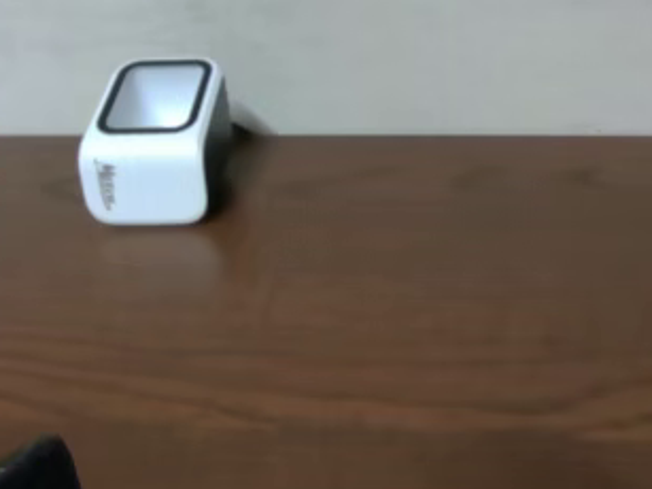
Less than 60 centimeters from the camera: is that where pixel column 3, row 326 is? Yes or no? yes
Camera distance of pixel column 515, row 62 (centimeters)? Roughly 56.0 centimeters from the viewpoint.
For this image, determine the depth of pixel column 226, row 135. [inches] Estimated at 22.3 inches.
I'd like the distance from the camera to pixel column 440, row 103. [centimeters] 59.1 centimeters or so.
